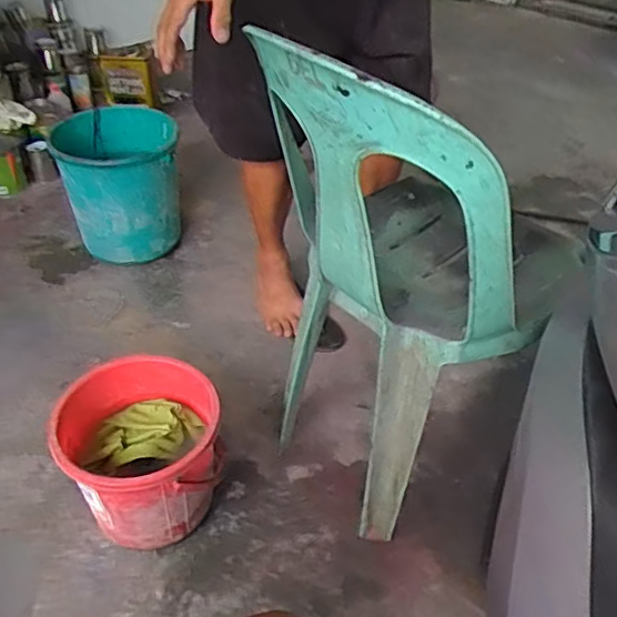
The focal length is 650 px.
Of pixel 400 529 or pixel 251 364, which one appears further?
pixel 251 364

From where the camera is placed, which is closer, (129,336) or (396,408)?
(396,408)

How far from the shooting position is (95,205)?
1.508 m

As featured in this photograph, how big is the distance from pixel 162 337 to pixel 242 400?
0.245m

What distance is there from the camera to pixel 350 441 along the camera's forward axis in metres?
1.223

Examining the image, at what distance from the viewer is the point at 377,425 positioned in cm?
92.9

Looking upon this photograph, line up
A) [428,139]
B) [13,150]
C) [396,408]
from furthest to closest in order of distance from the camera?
[13,150] > [396,408] > [428,139]

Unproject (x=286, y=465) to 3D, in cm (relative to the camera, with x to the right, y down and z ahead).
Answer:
(-3.9, 28.2, 117.1)

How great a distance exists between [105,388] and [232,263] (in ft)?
2.197

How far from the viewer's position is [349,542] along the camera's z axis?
1.059 meters

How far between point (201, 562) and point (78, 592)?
190 millimetres

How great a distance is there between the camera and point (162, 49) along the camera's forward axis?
844mm

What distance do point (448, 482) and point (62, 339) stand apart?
0.862 metres

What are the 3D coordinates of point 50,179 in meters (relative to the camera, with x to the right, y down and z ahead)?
(-0.779, -0.391, 1.970)

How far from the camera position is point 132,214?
1.536 metres

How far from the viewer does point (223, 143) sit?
4.099 feet

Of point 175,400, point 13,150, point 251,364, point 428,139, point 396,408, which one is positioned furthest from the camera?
point 13,150

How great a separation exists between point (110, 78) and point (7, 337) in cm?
110.6

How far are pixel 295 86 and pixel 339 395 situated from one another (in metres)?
0.751

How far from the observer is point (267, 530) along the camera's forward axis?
42.43 inches

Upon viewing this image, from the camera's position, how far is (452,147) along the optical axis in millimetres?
596

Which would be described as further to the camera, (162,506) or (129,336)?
(129,336)

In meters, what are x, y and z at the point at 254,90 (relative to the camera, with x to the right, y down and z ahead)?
(-0.087, -0.352, 1.052)
